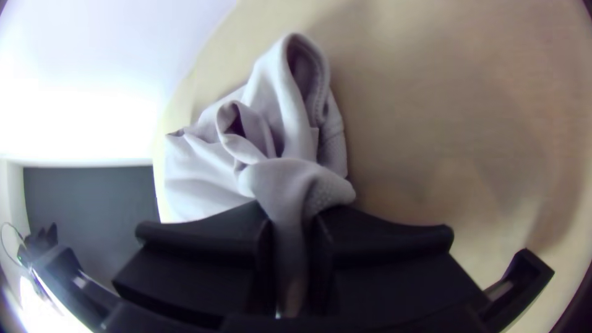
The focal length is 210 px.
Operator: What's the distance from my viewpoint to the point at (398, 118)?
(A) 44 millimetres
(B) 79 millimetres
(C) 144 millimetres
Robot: B
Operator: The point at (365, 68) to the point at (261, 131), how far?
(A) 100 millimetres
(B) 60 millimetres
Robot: B
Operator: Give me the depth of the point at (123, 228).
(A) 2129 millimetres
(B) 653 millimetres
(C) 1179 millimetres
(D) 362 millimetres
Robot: C
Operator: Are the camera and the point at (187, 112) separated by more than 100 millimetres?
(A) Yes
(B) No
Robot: A
